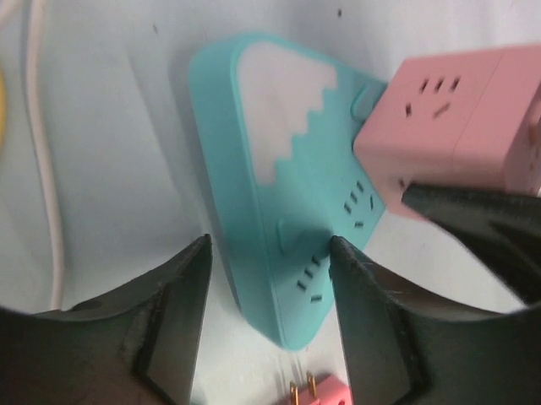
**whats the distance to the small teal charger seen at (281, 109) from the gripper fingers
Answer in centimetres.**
6.1 cm

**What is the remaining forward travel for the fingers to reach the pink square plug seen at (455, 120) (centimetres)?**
2.1 cm

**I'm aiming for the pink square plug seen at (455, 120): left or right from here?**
right

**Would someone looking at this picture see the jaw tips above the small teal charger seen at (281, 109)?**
no

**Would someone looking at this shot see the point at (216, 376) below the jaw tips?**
yes

